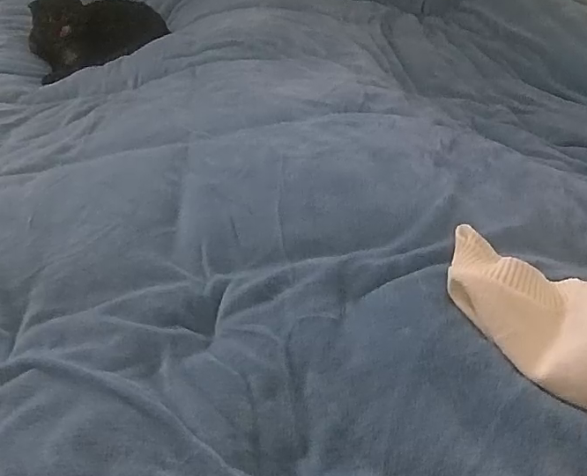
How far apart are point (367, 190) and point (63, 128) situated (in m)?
0.530

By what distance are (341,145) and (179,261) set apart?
0.230 m

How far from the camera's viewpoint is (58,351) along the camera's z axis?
1.655 feet

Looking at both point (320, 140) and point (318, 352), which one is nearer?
point (318, 352)

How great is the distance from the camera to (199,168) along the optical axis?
72.6 centimetres

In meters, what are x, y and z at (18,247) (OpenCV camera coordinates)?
(-0.289, 0.003, 0.648)

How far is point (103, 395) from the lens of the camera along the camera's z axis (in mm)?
451

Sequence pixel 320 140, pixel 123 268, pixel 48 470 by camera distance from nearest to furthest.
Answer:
1. pixel 48 470
2. pixel 123 268
3. pixel 320 140

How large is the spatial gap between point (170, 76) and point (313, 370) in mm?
723

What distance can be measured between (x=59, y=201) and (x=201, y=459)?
0.419 m

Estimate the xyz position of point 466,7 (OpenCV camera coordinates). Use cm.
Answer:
(41.2, -56.9, 148.0)

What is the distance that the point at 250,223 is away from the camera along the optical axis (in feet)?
2.017

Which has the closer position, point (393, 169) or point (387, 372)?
point (387, 372)

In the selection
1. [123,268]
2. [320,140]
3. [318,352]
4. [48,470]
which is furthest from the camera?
[320,140]

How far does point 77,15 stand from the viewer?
1.293 meters

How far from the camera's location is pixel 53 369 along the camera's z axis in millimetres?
482

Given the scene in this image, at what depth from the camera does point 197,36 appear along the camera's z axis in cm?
118.6

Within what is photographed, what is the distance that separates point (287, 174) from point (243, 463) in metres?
0.338

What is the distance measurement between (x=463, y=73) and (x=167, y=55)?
0.543m

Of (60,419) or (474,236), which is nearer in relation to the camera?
(60,419)

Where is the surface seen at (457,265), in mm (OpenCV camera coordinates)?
(128, 19, 501)

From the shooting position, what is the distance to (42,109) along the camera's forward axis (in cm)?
102.9

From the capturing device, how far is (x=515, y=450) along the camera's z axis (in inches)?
14.73
